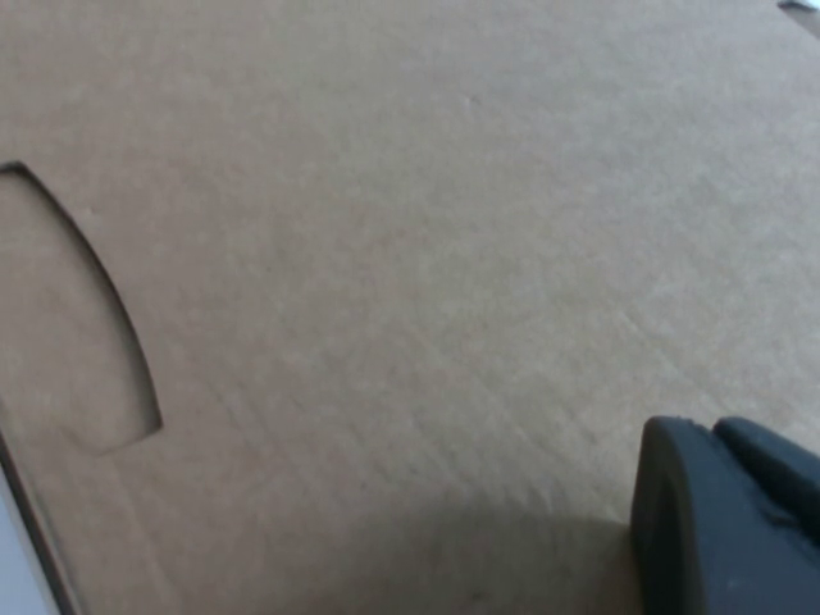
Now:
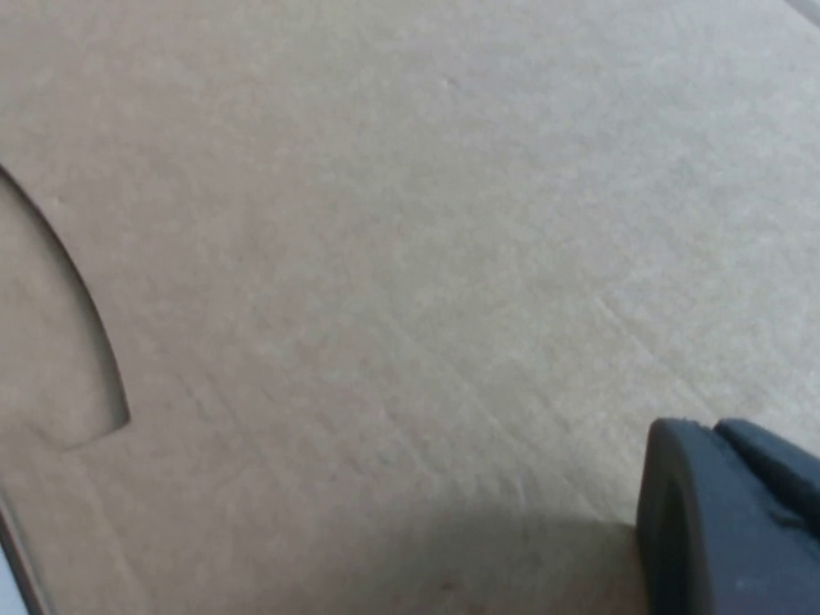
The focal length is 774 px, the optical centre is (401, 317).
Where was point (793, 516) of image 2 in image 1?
on the gripper
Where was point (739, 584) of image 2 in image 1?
on the gripper
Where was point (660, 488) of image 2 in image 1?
on the gripper
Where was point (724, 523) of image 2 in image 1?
on the gripper
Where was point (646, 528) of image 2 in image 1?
on the gripper
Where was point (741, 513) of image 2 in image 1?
on the gripper
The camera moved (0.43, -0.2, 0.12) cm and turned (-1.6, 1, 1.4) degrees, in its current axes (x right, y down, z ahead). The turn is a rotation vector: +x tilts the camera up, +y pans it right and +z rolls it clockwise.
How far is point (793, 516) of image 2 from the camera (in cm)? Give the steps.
Match in image 1: it moves with the camera, so can't triangulate
Estimated depth ≈ 8.7 cm
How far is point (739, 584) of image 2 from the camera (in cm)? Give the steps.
Match in image 1: it moves with the camera, so can't triangulate
Estimated depth ≈ 7.1 cm
